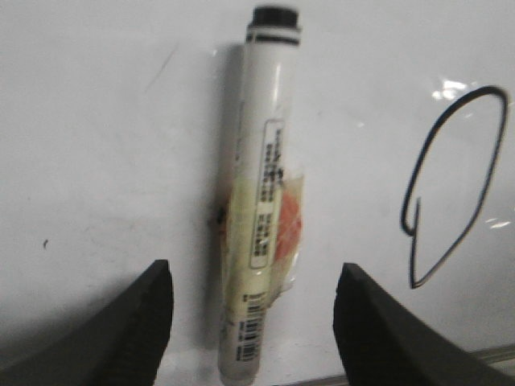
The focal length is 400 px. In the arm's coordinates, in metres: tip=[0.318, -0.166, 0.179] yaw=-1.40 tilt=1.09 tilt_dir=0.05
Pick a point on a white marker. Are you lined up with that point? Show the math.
White marker: at (261, 209)
Spot straight below the gripper: (250, 299)
Error right in the picture ~ -0.004 m
Error up in the picture ~ 0.015 m
Picture right, in the arm's axes = (cos(yaw), sin(yaw)) = (cos(-1.40), sin(-1.40)) = (0.170, -0.985)
Picture up, in the arm's axes = (-sin(yaw), cos(yaw)) = (0.985, 0.170)
Move = error right * picture right + error up * picture up = -0.004 * (0.170, -0.985) + 0.015 * (0.985, 0.170) = (0.014, 0.006) m
Target = tip + move = (0.318, -0.166) + (0.014, 0.006) = (0.332, -0.160) m
Distance to move = sqrt(0.014**2 + 0.006**2) = 0.015 m
Lined up (within 0.02 m)? 0.015 < 0.02, so yes
